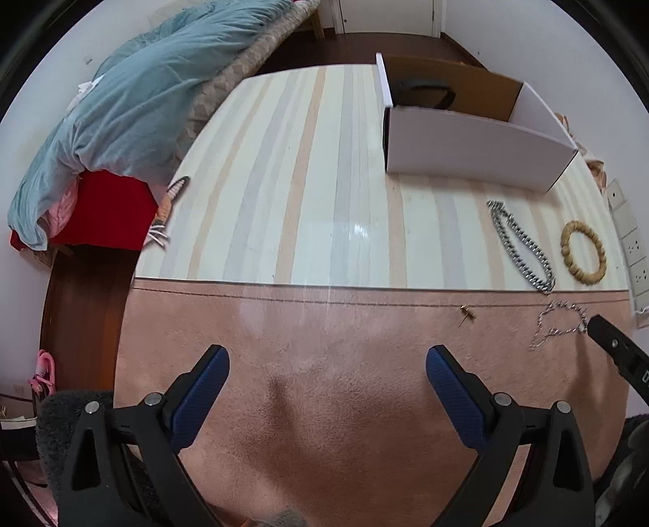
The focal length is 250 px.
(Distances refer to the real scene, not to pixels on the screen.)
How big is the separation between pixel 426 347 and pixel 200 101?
1.702 feet

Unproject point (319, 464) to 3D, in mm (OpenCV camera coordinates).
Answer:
(-4, 127, 131)

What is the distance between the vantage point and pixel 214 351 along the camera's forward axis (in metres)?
0.10

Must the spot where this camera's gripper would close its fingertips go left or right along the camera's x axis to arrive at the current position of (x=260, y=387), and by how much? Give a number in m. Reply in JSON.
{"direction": "left", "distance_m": 0.045}

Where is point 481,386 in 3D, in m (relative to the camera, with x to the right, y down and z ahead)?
(0.058, 0.042, 0.073)

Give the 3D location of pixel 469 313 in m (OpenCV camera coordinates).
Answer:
(0.100, 0.027, 0.152)

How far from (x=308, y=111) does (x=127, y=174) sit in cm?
27.3

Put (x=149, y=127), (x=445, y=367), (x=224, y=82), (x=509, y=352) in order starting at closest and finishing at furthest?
(x=445, y=367) → (x=509, y=352) → (x=149, y=127) → (x=224, y=82)

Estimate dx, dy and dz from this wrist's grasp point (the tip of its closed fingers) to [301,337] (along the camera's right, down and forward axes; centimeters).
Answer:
(-1.6, 0.8, 3.4)

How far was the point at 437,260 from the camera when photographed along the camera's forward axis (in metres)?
0.17

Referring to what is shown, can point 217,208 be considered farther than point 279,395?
Yes

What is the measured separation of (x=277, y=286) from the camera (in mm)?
180

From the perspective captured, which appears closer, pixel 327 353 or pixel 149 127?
pixel 327 353

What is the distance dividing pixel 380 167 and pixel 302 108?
144mm

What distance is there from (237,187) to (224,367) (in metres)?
0.18

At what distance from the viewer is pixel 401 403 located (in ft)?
0.46

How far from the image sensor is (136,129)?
0.22 metres

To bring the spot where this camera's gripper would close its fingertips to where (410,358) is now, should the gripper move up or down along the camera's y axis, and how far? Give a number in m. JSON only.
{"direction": "down", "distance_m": 0.020}

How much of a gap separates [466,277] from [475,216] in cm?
5.7

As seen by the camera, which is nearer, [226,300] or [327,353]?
[327,353]

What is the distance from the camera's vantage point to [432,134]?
151mm

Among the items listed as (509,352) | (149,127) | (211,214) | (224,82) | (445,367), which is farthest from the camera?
(224,82)

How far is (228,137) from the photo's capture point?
0.845 feet

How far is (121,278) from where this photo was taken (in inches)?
30.74

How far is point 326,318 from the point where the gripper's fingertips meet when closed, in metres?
0.04

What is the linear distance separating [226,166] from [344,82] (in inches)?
7.96

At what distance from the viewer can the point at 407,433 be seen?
0.432 feet
